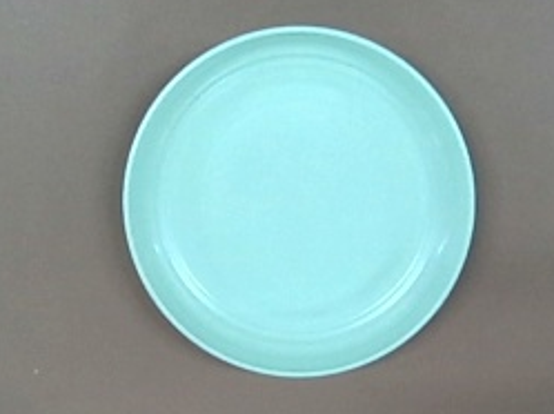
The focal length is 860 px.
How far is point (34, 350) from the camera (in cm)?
53.2
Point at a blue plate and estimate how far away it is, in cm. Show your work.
Pixel: (301, 190)
Edge pixels: (123, 201), (472, 201)
Span in the image = 472 − 123 = 349 px
Actual span ≈ 19.6 cm
Distance from the camera = focal length × actual span / span in the image = 860 × 19.6 / 349 = 48.3 cm
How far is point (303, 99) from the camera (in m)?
0.486
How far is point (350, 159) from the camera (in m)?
0.496
